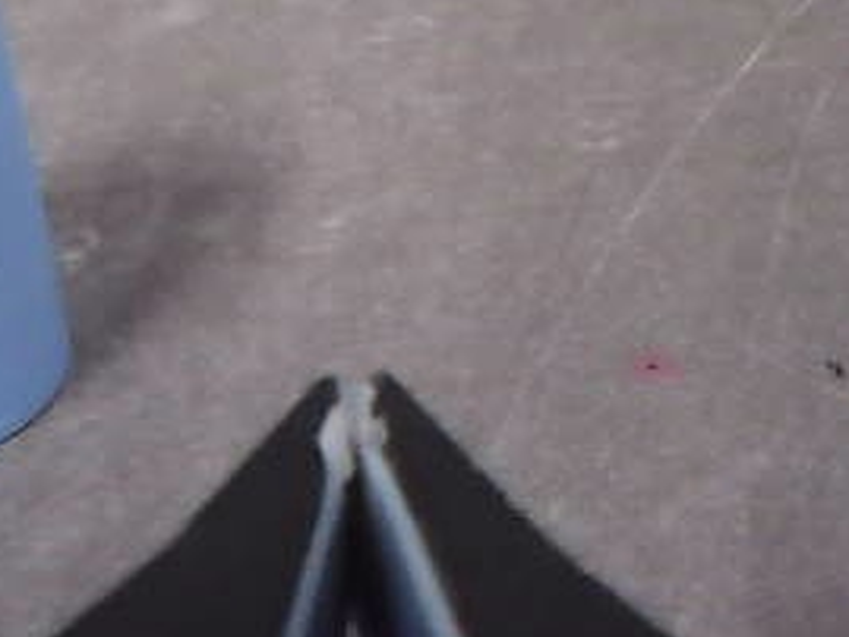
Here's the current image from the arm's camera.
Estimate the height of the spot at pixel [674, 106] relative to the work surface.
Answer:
0.0 centimeters
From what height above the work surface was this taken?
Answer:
21.1 centimeters
